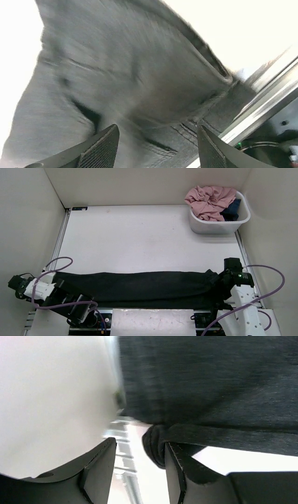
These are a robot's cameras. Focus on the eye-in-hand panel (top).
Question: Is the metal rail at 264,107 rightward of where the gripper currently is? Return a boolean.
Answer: true

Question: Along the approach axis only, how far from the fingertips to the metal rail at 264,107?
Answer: Approximately 0.047 metres.

